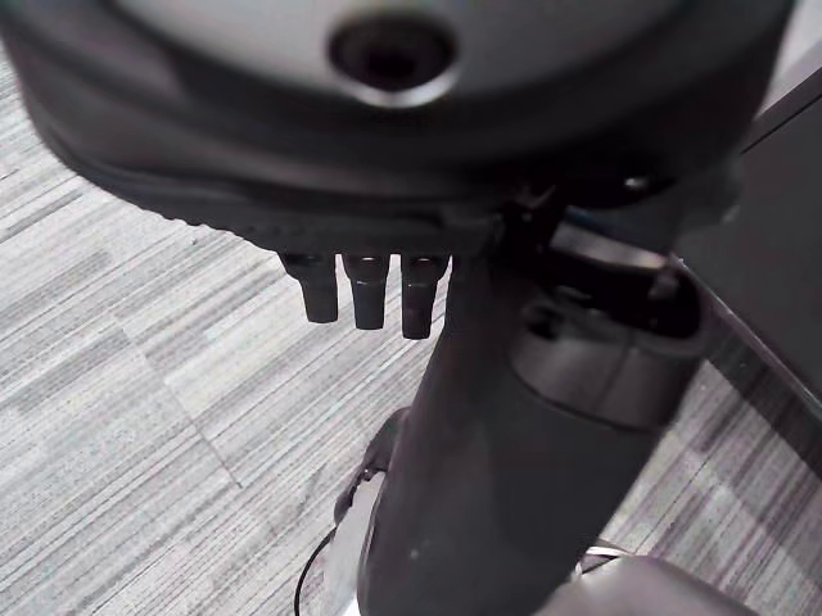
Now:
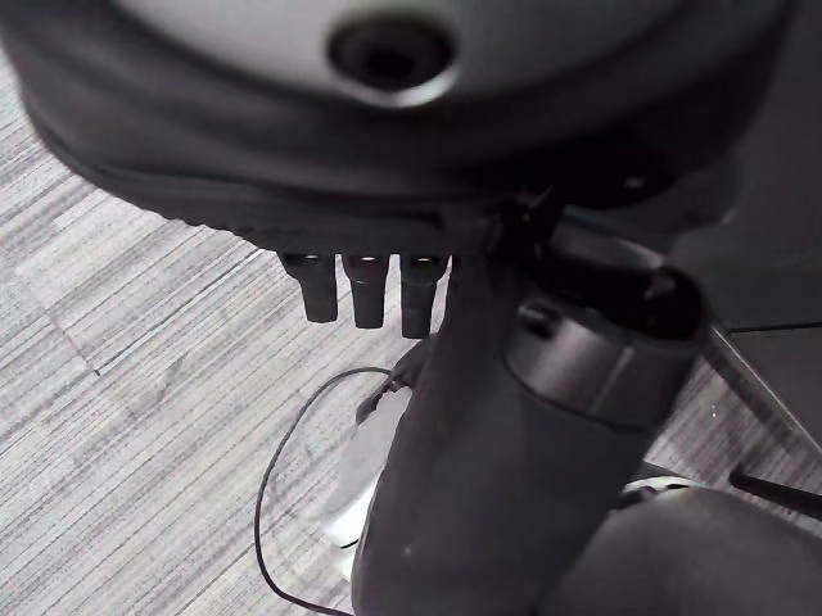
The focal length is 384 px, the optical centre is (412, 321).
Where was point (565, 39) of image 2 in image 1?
on the gripper
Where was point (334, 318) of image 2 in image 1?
on the gripper
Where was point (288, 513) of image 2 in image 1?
out of view
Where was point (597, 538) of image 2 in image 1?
out of view
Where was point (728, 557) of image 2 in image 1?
out of view
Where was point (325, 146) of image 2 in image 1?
on the gripper
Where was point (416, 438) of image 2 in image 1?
on the gripper
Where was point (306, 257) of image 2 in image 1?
on the gripper
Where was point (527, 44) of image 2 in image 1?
on the gripper
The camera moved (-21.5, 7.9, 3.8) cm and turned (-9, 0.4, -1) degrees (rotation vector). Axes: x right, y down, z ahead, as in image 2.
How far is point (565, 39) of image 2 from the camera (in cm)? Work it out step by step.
Same point in image 1: it moves with the camera, so can't triangulate
Estimated depth ≈ 3.9 cm
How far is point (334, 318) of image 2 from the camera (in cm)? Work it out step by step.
Same point in image 1: it moves with the camera, so can't triangulate
Estimated depth ≈ 6.7 cm
